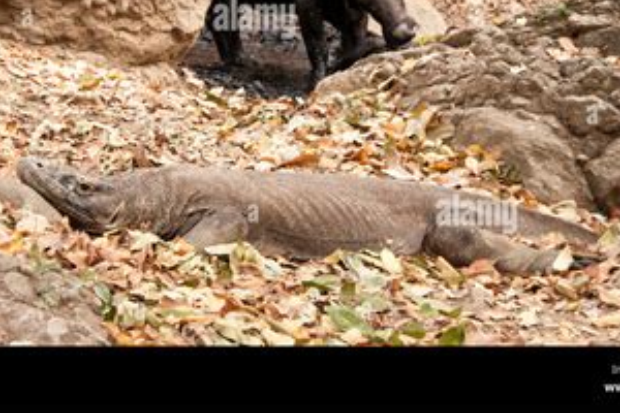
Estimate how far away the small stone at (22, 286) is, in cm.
624.2
